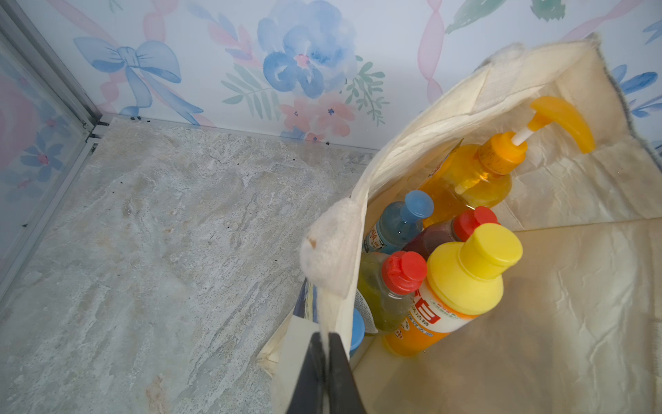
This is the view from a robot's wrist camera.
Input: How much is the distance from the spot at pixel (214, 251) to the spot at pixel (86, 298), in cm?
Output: Best guess: 15.7 centimetres.
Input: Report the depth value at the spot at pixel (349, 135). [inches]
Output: Looks like 19.2 inches.
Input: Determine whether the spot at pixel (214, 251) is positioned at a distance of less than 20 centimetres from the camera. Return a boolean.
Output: false
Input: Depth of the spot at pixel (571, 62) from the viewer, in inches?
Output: The spot at pixel (571, 62) sits about 7.2 inches away.
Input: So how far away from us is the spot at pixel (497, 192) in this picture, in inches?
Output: It's roughly 9.7 inches from the lens.
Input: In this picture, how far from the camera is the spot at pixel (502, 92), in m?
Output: Maybe 0.171 metres.
